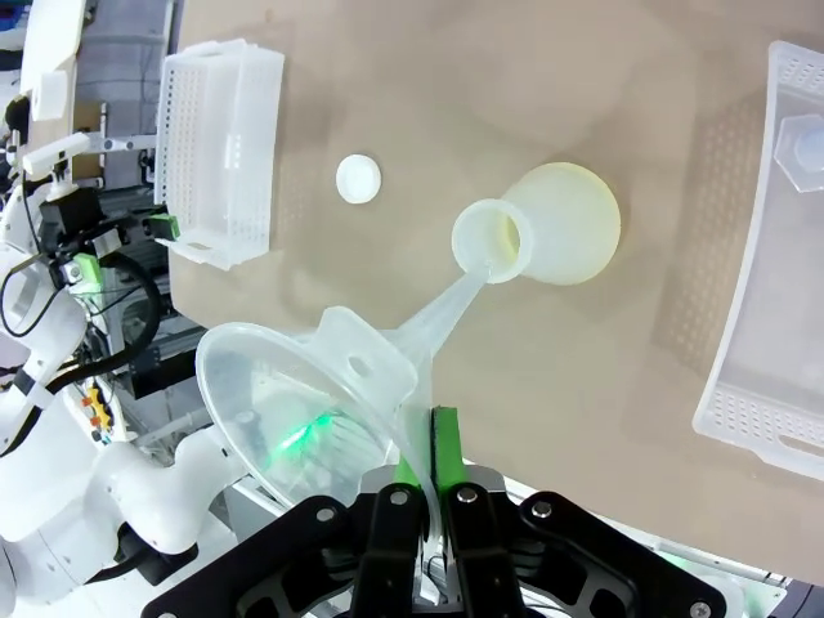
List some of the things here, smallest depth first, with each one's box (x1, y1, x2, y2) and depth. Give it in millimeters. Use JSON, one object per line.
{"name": "translucent plastic bottle", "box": [452, 164, 621, 285], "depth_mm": 273}
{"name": "white plastic basket", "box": [693, 42, 824, 480], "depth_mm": 321}
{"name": "white bottle cap", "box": [336, 154, 381, 203], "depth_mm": 488}
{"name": "white plastic basket", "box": [154, 40, 285, 270], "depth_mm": 607}

